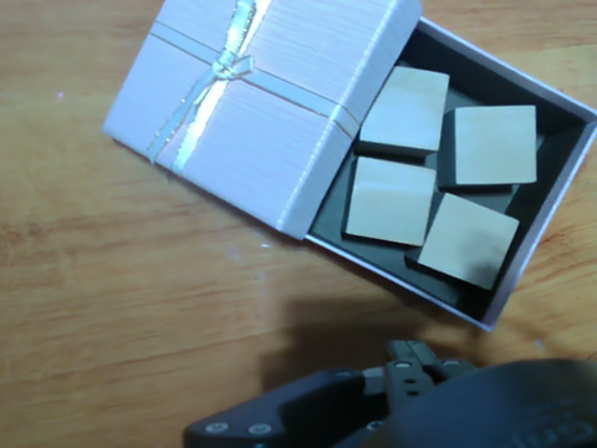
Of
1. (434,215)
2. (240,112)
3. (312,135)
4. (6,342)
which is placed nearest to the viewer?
(312,135)

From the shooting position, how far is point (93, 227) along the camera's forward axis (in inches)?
15.71

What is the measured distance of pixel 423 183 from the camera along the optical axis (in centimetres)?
35.1

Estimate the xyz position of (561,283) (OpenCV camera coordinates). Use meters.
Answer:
(0.193, 0.043, 0.409)

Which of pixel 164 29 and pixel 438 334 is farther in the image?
pixel 438 334

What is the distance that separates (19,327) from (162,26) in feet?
0.754

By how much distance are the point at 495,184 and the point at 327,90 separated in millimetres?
131

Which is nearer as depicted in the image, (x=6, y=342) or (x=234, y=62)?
(x=234, y=62)

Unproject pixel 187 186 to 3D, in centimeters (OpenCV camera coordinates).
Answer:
(-7.9, -2.7, 40.0)

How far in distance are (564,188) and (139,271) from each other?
11.16 inches

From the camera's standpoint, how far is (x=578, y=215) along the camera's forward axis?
407mm

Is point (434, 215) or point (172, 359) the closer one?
point (434, 215)

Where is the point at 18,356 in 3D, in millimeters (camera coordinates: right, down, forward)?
(-197, 93, 401)

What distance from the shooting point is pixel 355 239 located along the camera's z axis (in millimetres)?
401

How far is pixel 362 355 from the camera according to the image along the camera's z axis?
0.407 m

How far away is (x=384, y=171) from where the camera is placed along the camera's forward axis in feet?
1.154

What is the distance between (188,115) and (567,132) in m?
0.243

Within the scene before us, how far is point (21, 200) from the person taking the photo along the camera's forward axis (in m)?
0.397

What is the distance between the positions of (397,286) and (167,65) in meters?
0.217

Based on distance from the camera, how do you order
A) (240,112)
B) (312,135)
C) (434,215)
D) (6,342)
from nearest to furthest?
(312,135) → (240,112) → (434,215) → (6,342)

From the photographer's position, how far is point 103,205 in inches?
15.69

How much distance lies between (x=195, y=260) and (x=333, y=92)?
0.166 metres

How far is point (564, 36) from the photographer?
40.0cm
